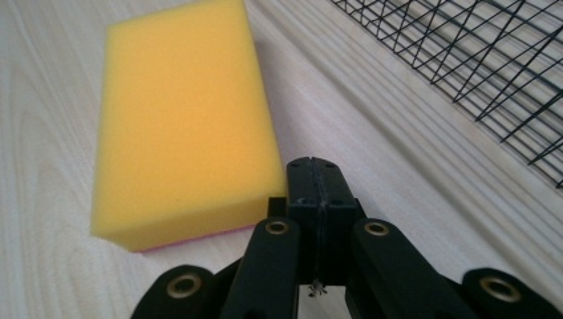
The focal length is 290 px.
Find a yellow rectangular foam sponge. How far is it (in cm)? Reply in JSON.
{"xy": [189, 177], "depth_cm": 10.3}
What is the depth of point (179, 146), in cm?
10.9
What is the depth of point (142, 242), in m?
0.113
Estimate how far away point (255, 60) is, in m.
0.124
